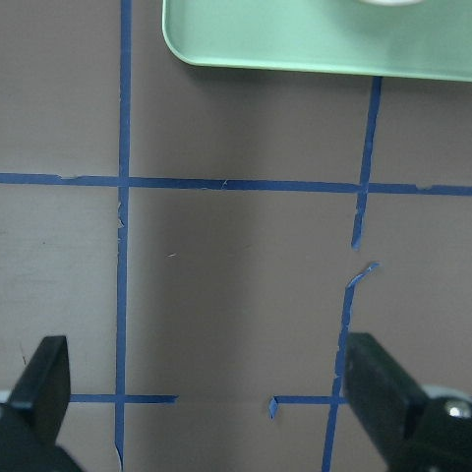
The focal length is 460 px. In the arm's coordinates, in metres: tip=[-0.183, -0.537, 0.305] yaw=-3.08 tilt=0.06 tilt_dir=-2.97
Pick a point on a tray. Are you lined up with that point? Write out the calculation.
Tray: pixel (427, 39)
Going straight down, the gripper lands at: (173, 212)
Gap right in the image ≈ 0.240 m
Gap up in the image ≈ 0.160 m
Image right, in the arm's axes = (cos(yaw), sin(yaw)) = (cos(-3.08), sin(-3.08)) = (-0.998, -0.062)
Image up, in the arm's axes = (-sin(yaw), cos(yaw)) = (0.062, -0.998)
Move = gap right × image right + gap up × image up = 0.240 × (-0.998, -0.062) + 0.160 × (0.062, -0.998) = (-0.230, -0.175) m
Goal = tip + move = (-0.183, -0.537) + (-0.230, -0.175) = (-0.413, -0.712) m
Distance to move = √((-0.230)² + (-0.175)²) = 0.289 m
Lined up (within 0.02 m)? 0.289 ≥ 0.02, so no
